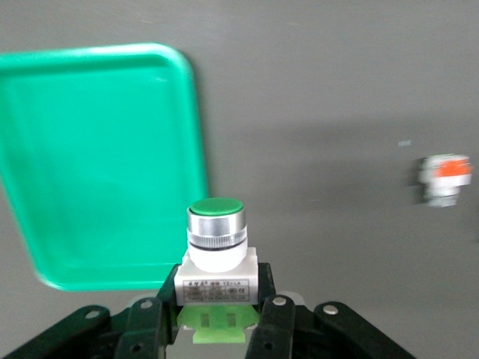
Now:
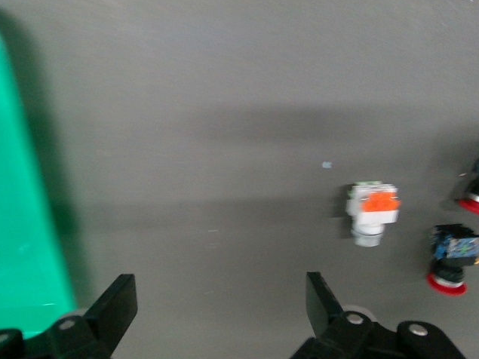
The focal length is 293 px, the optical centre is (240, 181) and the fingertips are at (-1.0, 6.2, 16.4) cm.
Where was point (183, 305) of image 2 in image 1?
[286, 263]
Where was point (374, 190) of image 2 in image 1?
[448, 159]
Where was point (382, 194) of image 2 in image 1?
[456, 161]
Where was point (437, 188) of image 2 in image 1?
out of view
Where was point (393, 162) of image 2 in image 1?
[463, 136]
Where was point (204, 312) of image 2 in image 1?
[302, 270]
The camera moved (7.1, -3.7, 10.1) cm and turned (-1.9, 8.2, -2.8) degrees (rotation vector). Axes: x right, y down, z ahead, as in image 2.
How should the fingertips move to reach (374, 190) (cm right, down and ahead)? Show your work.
Same point in image 1: (448, 159)
Lens distortion: small
With the camera's turn undone = (448, 159) rotated by (1.9, -8.2, 2.8) degrees = (392, 160)
Parallax in y = 160 − 190 = -30 px
Pixels from centre = 160 − 181 = -21 px
Depth = (focal length × move down − pixels from centre × move ahead) ÷ parallax = (293 × (-3.7) − (-21) × 10.1) ÷ (-30) = (-1084.1 − (-212.1)) ÷ (-30) = -872 ÷ (-30) = 29.1 cm
Right of the camera = (x − centre x) × depth ÷ focal length = (374 − 240) × 29.1 ÷ 293 = 13.3 cm
Down from the camera = (y − centre y) × depth ÷ focal length = (190 − 181) × 29.1 ÷ 293 = 0.9 cm
From the fingertips = (right, down, depth) − fingertips = (13.3, 0.9, 29.1) − (-1.0, 6.2, 16.4) = (14.3, -5.3, 12.7) cm
Would the fingertips close on that exact spot? no
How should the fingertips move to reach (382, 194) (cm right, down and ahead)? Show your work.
Same point in image 1: (456, 161)
Lens distortion: small
With the camera's turn undone = (456, 161) rotated by (1.9, -8.2, 2.8) degrees = (398, 162)
Parallax in y = 162 − 194 = -32 px
Pixels from centre = 162 − 181 = -19 px
Depth = (focal length × move down − pixels from centre × move ahead) ÷ parallax = (293 × (-3.7) − (-19) × 10.1) ÷ (-32) = (-1084.1 − (-191.9)) ÷ (-32) = -892.2 ÷ (-32) = 27.9 cm
Right of the camera = (x − centre x) × depth ÷ focal length = (382 − 240) × 27.9 ÷ 293 = 13.5 cm
Down from the camera = (y − centre y) × depth ÷ focal length = (194 − 181) × 27.9 ÷ 293 = 1.2 cm
From the fingertips = (right, down, depth) − fingertips = (13.5, 1.2, 27.9) − (-1.0, 6.2, 16.4) = (14.5, -5.0, 11.5) cm
Would the fingertips close on that exact spot? no
